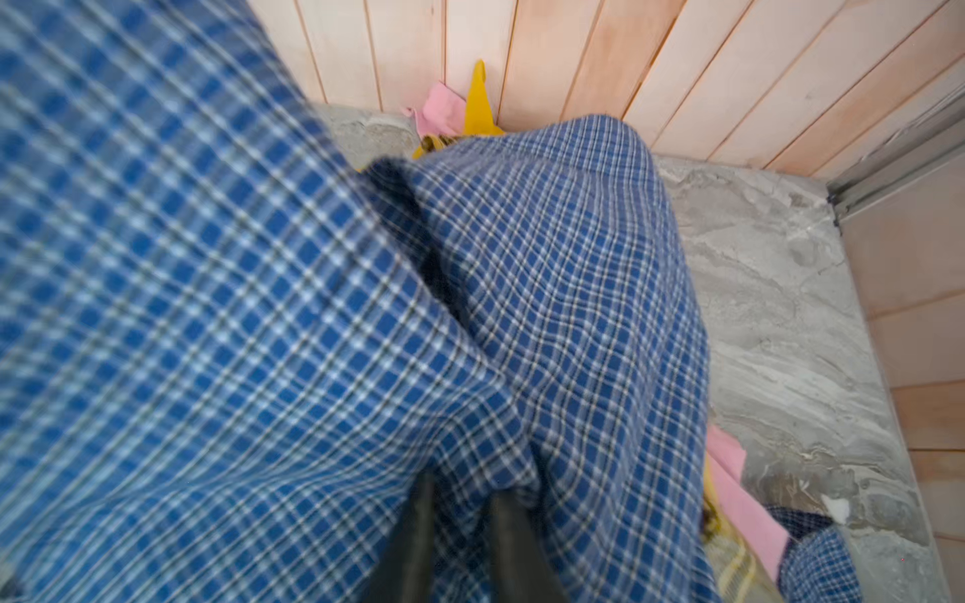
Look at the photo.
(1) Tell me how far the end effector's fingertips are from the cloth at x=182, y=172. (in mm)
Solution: 90 mm
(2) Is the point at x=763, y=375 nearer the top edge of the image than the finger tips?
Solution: yes
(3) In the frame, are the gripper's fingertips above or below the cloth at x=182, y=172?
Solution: below
